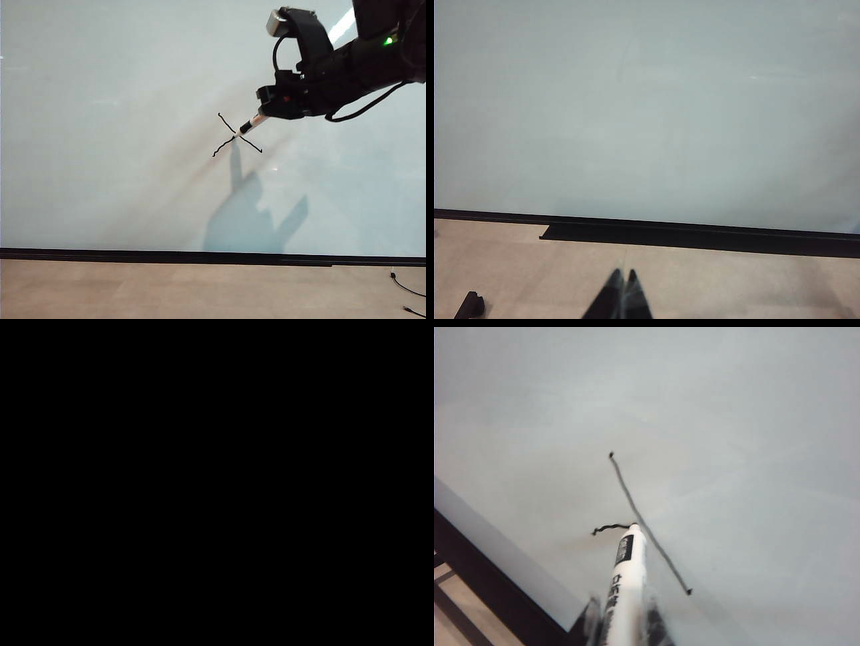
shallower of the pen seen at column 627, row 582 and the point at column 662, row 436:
The pen seen at column 627, row 582.
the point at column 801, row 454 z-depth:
11.8 centimetres.
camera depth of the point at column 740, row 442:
13.0 centimetres.
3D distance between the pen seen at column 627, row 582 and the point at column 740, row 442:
7.5 centimetres.
